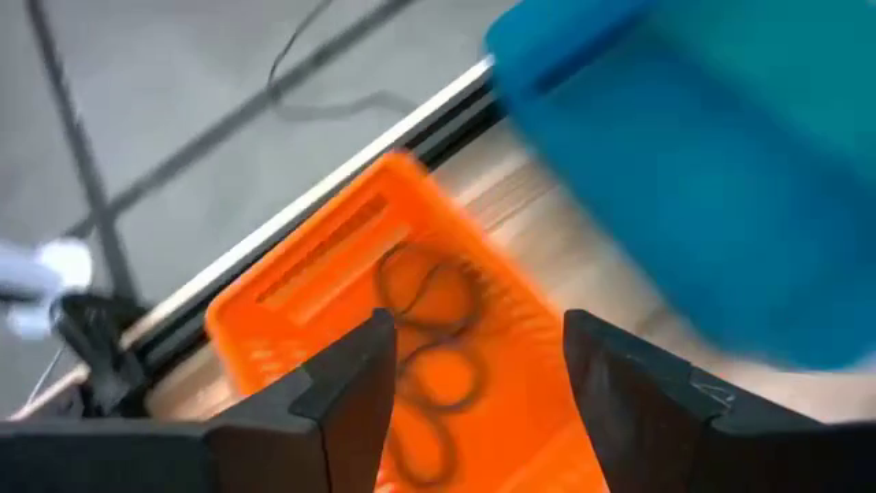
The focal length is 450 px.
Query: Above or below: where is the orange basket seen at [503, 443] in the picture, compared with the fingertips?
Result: Below.
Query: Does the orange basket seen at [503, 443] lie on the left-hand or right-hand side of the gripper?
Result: Right.
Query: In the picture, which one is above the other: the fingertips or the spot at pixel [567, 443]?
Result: The fingertips.
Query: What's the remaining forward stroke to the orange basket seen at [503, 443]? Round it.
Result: 6 cm.
